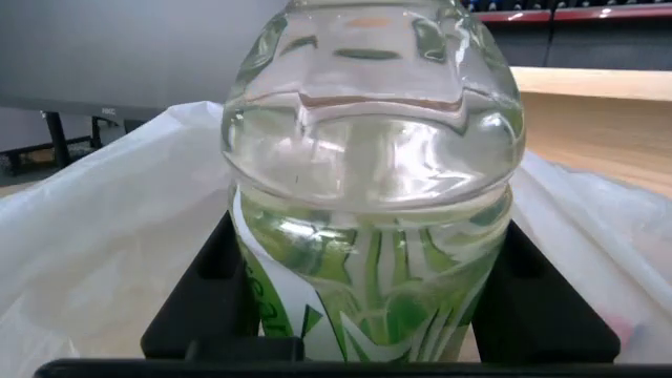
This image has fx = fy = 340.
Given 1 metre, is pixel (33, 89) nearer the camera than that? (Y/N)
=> Y.
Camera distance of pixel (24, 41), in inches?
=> 18.0 inches.
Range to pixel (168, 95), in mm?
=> 400 millimetres.
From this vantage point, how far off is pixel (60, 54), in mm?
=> 449 millimetres.
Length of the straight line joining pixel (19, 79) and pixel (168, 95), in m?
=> 0.260 metres.
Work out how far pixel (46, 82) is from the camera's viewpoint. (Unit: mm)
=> 464 millimetres.
